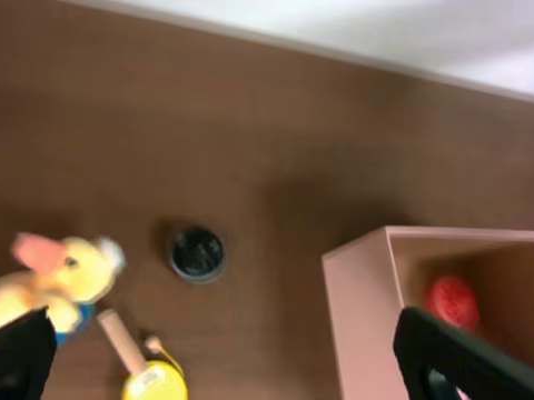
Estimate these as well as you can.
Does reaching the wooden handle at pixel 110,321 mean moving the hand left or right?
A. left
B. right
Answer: A
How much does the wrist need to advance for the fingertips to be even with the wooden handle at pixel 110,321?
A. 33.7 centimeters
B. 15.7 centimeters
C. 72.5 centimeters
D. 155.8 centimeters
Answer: B
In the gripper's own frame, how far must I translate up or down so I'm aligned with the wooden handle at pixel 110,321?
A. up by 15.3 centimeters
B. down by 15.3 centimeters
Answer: B
